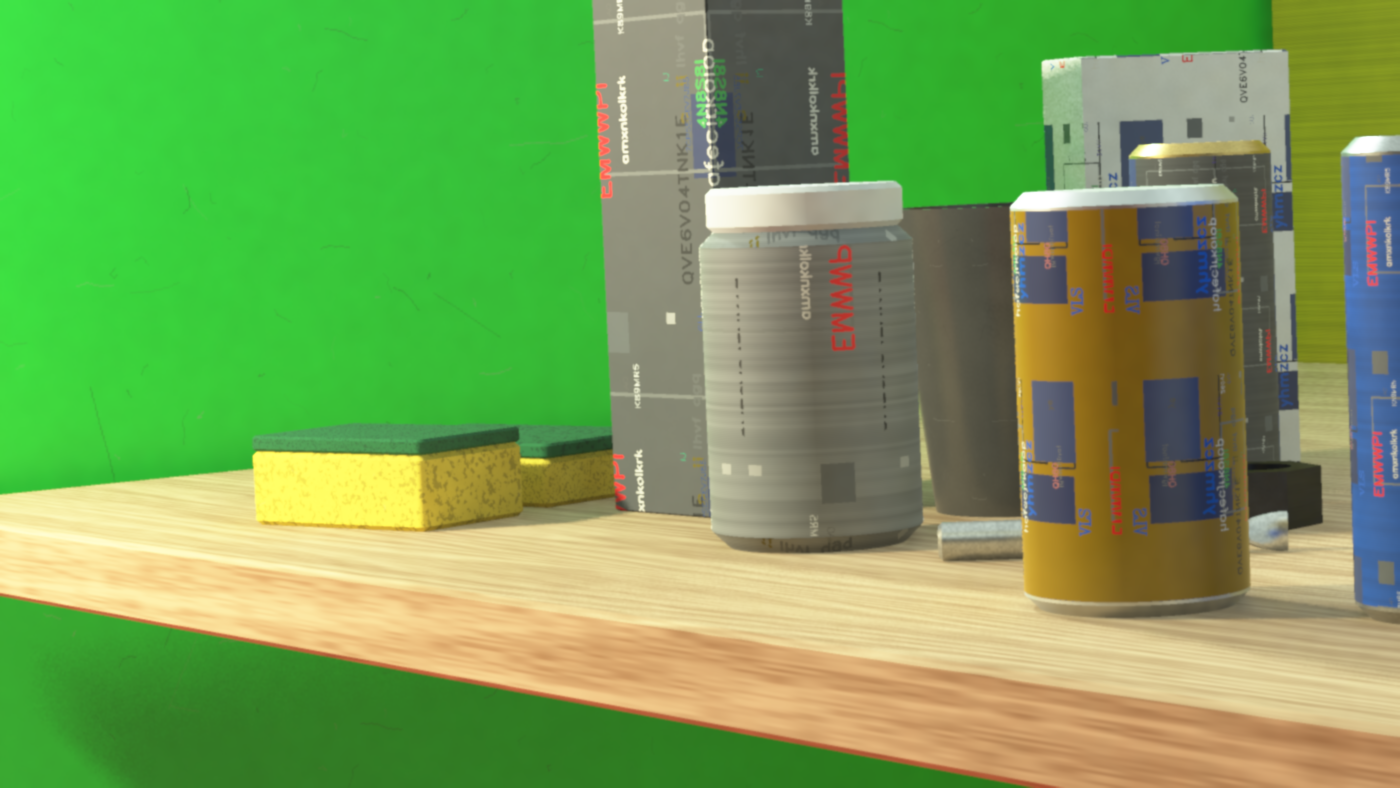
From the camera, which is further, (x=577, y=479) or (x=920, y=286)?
(x=577, y=479)

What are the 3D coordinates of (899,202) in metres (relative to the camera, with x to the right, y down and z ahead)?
(0.069, -0.066, 1.159)

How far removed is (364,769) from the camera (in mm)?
1641

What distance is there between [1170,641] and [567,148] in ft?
2.750

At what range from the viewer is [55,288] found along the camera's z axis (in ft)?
5.039

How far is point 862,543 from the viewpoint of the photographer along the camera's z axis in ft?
3.760

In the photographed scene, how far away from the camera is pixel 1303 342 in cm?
198.6

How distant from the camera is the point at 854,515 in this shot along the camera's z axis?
1141 mm

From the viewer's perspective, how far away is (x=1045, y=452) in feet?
3.162

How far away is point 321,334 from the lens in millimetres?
1620

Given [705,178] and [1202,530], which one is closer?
[1202,530]

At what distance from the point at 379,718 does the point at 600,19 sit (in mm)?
478

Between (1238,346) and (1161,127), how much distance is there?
404 mm

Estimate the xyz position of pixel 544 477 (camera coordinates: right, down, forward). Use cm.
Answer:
(-6.2, 3.3, 133.4)

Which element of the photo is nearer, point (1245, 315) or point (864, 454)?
point (864, 454)

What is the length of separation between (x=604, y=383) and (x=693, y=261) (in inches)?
18.03

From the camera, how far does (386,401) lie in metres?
1.643
